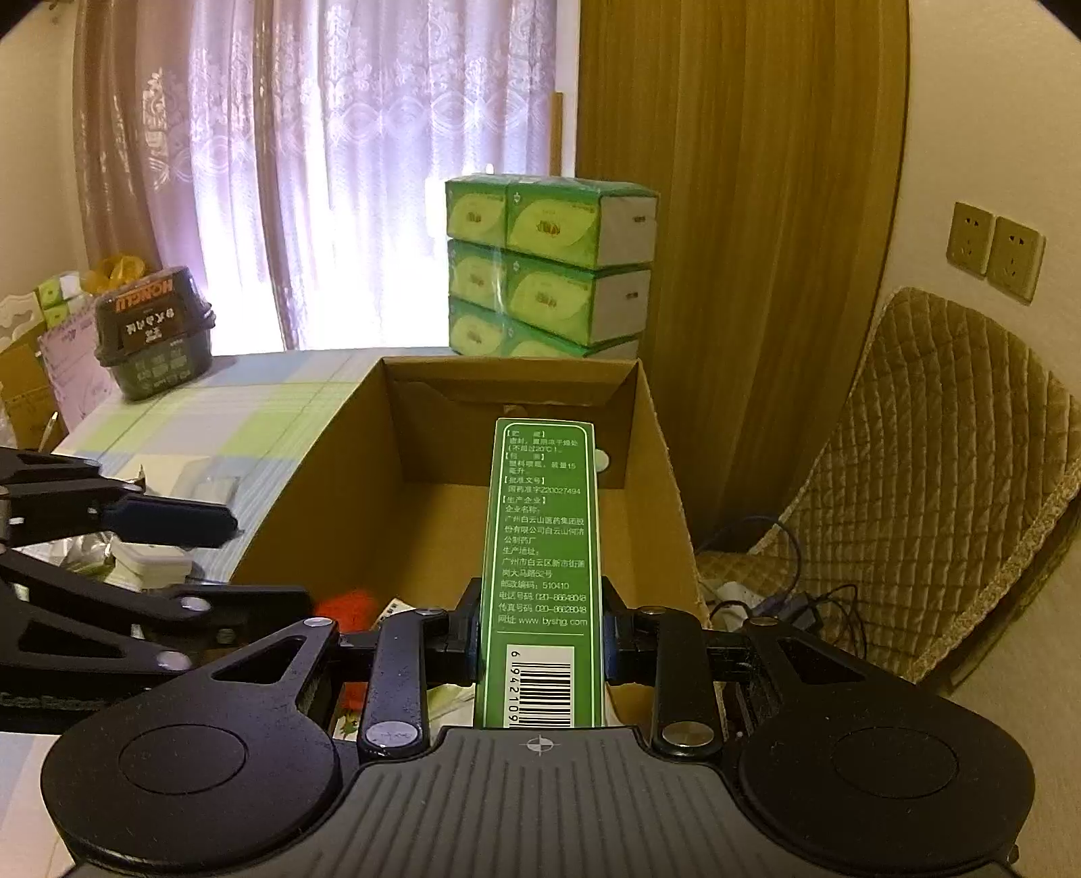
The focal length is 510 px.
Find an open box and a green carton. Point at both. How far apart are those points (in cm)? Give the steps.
Open box: pixel (666, 473), depth ~ 27.6 cm
Green carton: pixel (541, 541), depth ~ 11.7 cm
Difference across the image ~ 7.2 cm
Depth difference = 27.6 - 11.7 = 15.9 cm
Total distance = sqrt(difference across the image**2 + depth difference**2) = sqrt(7.2**2 + 15.9**2) = 17.5 cm
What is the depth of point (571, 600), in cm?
10.9
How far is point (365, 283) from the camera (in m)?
1.51
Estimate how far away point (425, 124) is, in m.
1.20
